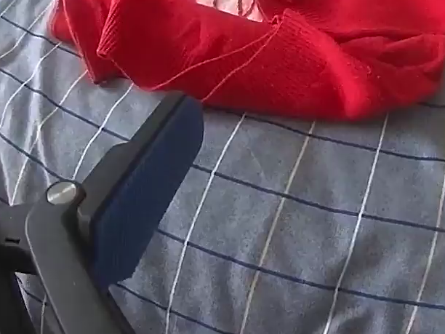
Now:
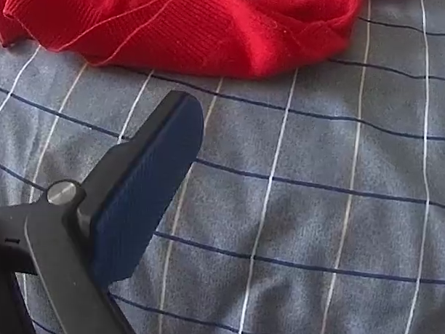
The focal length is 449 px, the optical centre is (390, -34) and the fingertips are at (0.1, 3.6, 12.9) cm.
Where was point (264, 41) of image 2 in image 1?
[357, 85]
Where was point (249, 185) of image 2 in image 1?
[338, 221]
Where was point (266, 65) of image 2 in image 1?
[359, 108]
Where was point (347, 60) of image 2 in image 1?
[437, 103]
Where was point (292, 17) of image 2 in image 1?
[384, 61]
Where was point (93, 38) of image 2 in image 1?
[188, 79]
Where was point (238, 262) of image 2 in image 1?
[322, 293]
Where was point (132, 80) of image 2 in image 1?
[226, 120]
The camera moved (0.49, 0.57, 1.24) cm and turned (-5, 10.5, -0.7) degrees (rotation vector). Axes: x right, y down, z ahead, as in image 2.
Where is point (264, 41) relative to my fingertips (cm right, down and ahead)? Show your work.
In image 1: (357, 85)
Lens distortion: small
Corrected for the turn = (357, 85) rotated by (5, -10.5, 0.7) degrees = (272, 46)
Shift in x = 272 − 264 = 8 px, too small to triangulate
Depth by eye ≈ 28.2 cm
Right of the camera ≈ -8.2 cm
Down from the camera ≈ 4.9 cm
From the fingertips = (right, down, depth) − fingertips = (-8.2, 4.9, 28.2) − (0.1, 3.6, 12.9) = (-8.3, 1.3, 15.3) cm
Between the fingers? no
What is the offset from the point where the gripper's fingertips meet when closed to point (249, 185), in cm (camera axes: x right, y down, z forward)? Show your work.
In image 1: (338, 221)
Lens distortion: too large to triangulate
Depth by eye ≈ 23.6 cm
Right of the camera ≈ -8.5 cm
Down from the camera ≈ 13.1 cm
From the fingertips = (right, down, depth) − fingertips = (-8.5, 13.1, 23.6) − (0.1, 3.6, 12.9) = (-8.6, 9.5, 10.7) cm
Between the fingers? no
